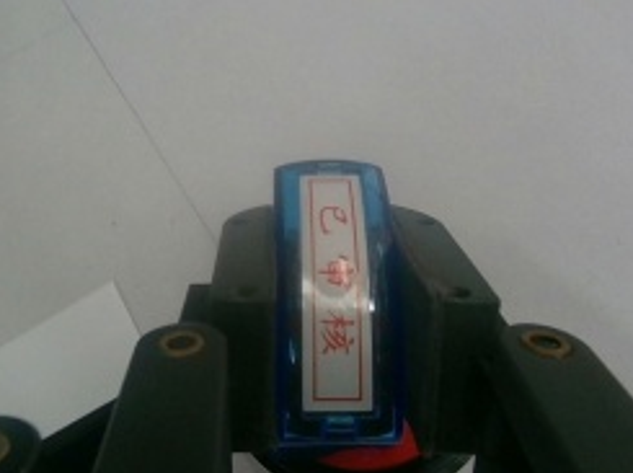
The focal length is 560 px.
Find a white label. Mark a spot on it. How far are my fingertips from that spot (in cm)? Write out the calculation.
Where the fingertips would meet: pixel (322, 256), depth ~ 11.2 cm
White label: pixel (337, 337), depth ~ 8.6 cm
Forward = object depth - fingertip depth = 8.6 - 11.2 = -2.6 cm
Right of the fingertips ~ 0.0 cm
Down from the fingertips ~ 1.1 cm
Total distance = sqrt(forward**2 + right**2 + down**2) = sqrt((-2.6)**2 + 0.0**2 + 1.1**2) = 2.8 cm
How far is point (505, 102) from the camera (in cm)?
17.0
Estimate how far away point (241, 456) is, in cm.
14.0
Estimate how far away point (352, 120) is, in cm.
17.4
